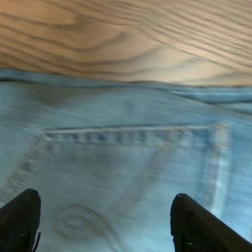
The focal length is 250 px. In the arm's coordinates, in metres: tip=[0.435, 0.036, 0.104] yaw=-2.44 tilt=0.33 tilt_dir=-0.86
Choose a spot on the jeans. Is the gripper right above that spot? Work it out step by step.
Jeans: at (129, 142)
Where the gripper would land: (106, 138)
Error right in the picture ≈ 0.019 m
Error up in the picture ≈ -0.003 m
Picture right, in the arm's axes = (cos(yaw), sin(yaw)) = (cos(-2.44), sin(-2.44)) = (-0.764, -0.645)
Picture up, in the arm's axes = (-sin(yaw), cos(yaw)) = (0.645, -0.764)
Move = error right × picture right + error up × picture up = 0.019 × (-0.764, -0.645) + (-0.003) × (0.645, -0.764) = (-0.016, -0.010) m
Goal = tip + move = (0.435, 0.036) + (-0.016, -0.010) = (0.419, 0.026) m
Distance to move = √((-0.016)² + (-0.010)²) = 0.019 m
Lined up (within 0.02 m)? 0.019 < 0.02, so yes
